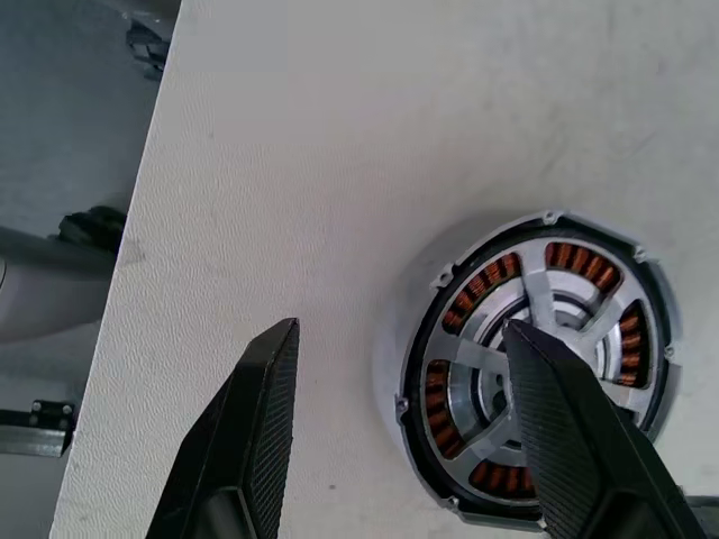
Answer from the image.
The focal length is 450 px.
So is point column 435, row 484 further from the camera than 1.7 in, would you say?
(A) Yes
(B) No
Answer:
A
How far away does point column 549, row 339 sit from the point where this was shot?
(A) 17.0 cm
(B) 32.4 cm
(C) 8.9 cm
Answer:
C
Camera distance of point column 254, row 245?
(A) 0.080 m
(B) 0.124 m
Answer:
B
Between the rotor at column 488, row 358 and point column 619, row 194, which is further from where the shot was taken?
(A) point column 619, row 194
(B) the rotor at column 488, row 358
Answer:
A
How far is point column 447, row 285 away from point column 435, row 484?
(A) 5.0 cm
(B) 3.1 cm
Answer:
A
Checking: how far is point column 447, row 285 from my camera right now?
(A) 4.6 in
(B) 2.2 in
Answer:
A
